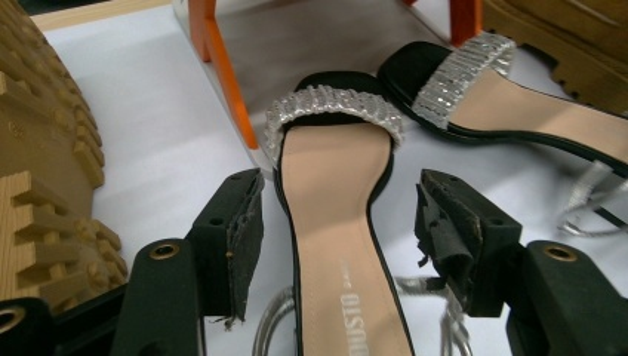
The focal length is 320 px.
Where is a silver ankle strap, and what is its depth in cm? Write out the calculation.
Pixel: (488, 52)
Edge pixels: (420, 115), (507, 39)
Apparent size = sqrt((507 - 420)**2 + (115 - 39)**2) = 116 px
Physical size ~ 9.4 cm
Distance from the camera = focal length * physical size / apparent size = 320 * 9.4 / 116 = 25.9 cm
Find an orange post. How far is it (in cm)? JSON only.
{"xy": [206, 36], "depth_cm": 21.6}
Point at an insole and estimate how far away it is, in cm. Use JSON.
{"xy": [333, 160], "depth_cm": 22.3}
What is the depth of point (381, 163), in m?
0.226
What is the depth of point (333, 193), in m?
0.206
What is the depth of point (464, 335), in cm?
19.5
